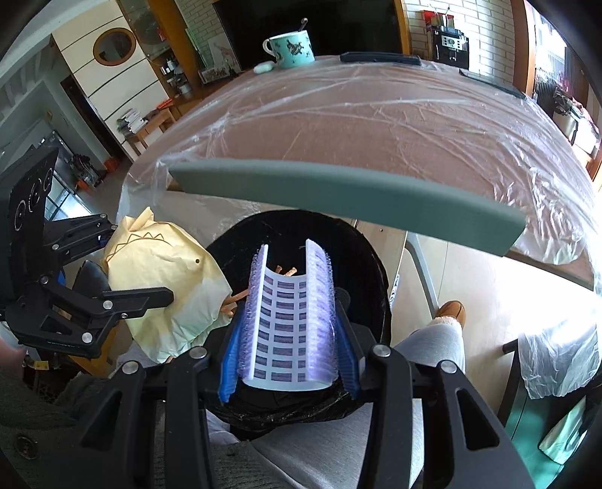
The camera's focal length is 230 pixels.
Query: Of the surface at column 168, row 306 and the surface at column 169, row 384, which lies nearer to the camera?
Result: the surface at column 169, row 384
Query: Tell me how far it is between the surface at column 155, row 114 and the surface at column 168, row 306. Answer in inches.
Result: 107.5 inches
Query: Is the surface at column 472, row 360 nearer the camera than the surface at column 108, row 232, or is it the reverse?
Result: the surface at column 108, row 232
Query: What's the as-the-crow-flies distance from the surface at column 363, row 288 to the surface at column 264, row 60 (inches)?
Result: 72.6 inches
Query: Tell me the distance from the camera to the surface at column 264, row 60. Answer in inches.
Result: 50.8 inches
